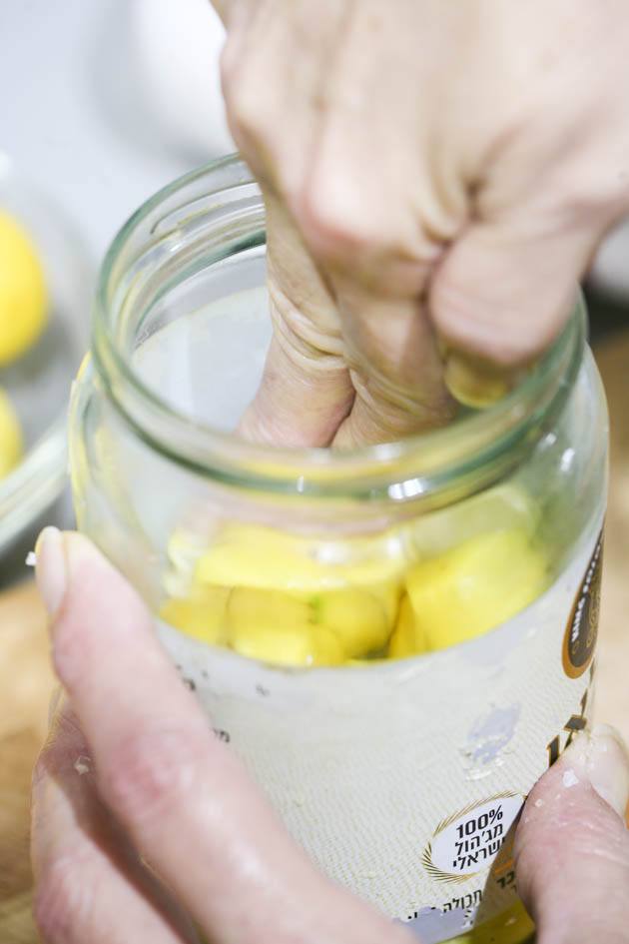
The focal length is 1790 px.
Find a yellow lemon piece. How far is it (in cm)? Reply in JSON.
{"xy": [295, 561], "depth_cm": 31.3}
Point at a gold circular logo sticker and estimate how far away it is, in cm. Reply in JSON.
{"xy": [584, 618], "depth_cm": 33.9}
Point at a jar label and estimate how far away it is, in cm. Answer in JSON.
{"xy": [413, 750], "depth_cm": 32.0}
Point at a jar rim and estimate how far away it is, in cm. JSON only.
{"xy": [319, 466], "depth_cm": 29.6}
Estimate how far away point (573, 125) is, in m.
0.26
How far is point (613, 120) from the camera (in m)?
0.26
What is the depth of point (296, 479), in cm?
30.0
